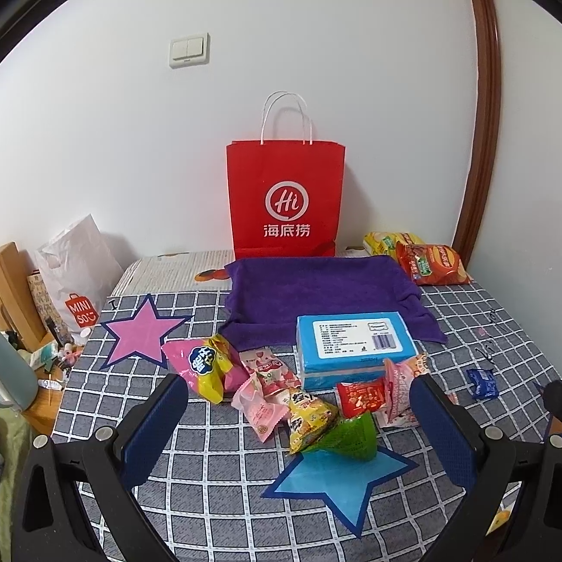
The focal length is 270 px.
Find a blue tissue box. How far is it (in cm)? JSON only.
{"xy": [338, 348], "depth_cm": 33.2}
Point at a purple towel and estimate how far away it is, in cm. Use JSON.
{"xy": [273, 291], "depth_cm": 51.2}
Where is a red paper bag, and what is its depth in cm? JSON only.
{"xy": [285, 186], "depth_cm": 47.9}
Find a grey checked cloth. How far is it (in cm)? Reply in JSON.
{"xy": [201, 498], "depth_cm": 20.9}
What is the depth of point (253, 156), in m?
0.433
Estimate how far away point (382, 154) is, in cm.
57.7
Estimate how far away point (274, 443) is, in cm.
27.4
